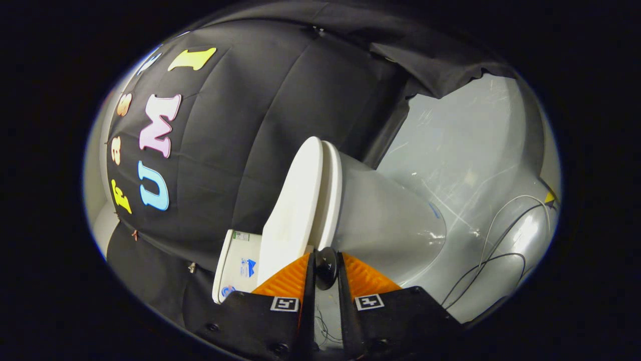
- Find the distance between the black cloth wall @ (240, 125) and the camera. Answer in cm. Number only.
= 62.4
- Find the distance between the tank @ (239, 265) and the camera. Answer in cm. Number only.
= 44.0
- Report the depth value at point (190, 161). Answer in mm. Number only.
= 589
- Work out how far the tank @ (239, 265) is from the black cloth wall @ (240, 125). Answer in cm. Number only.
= 67.3
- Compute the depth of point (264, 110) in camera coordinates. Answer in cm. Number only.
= 63.1
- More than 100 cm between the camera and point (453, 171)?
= No
